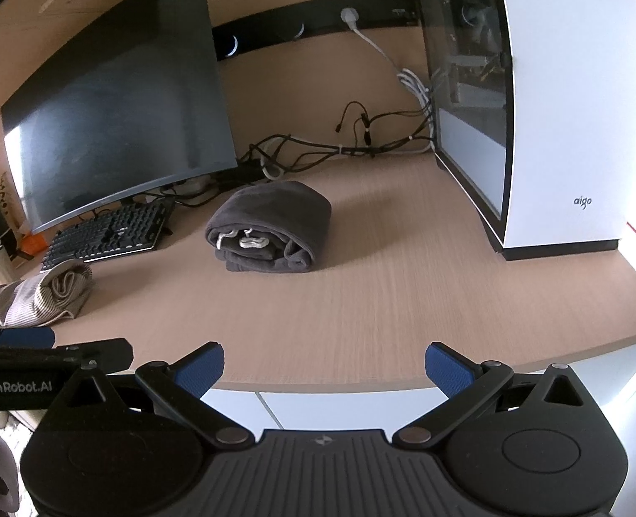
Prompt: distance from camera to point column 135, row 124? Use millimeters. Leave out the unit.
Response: 488

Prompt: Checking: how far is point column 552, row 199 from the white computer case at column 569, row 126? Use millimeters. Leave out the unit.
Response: 86

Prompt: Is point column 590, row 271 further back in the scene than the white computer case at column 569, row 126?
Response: Yes

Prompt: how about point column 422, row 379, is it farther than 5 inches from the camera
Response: Yes

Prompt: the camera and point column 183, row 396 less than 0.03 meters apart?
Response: No

